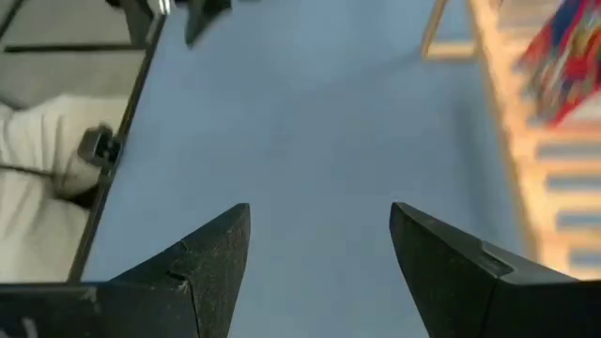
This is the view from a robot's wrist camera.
> What is the distance between the point at <287, 184> and the point at <281, 52>, measured point to point? I need it in m.
0.241 m
> Tell me if the point at <36, 139> is farther away than the point at <439, 207>. True or false?
True
> Give the depth of the point at <287, 184> relative to the camera. I need it in m.
0.422 m
> Estimate the distance between the camera and the point at <319, 263>. I need it in m.
0.377 m
